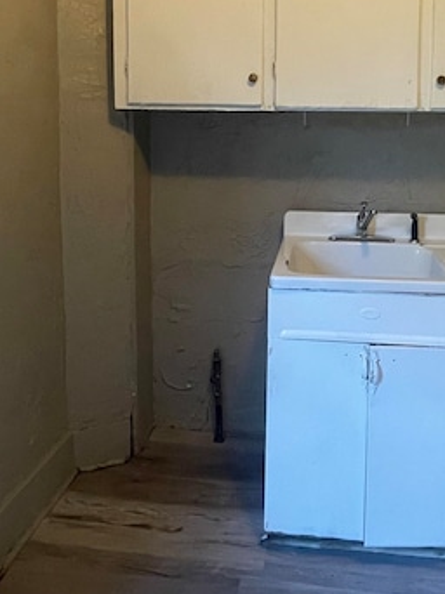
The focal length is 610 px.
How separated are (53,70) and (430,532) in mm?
1817

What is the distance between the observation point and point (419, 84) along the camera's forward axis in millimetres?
1697

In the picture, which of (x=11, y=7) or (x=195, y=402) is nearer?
(x=11, y=7)

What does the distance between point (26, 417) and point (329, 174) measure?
1.29 m

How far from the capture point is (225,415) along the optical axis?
2591mm

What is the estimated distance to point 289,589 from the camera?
1.84 metres

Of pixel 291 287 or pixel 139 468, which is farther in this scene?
pixel 139 468

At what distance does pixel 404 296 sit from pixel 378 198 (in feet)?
2.16

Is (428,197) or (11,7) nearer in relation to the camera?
(11,7)

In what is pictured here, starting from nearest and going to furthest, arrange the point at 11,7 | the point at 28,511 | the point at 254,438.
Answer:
the point at 11,7 < the point at 28,511 < the point at 254,438

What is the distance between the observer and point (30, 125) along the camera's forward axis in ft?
6.16

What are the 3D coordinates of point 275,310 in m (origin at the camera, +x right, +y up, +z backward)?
(0.16, -0.02, -1.76)

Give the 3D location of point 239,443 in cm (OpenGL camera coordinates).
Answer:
(8, -52, -254)

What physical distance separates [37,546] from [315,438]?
0.88 m

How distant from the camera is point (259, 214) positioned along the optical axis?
2.33 m

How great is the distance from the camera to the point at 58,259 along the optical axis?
7.09 feet

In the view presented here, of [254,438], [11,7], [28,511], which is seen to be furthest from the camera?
[254,438]

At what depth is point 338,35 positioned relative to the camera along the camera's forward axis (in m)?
1.70

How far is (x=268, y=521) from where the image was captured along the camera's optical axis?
196 cm

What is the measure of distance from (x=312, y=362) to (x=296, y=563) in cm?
58

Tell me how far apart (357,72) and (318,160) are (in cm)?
53

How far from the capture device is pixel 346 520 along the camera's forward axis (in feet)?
6.25

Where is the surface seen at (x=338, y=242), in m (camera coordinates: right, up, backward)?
(0.42, 0.21, -2.15)
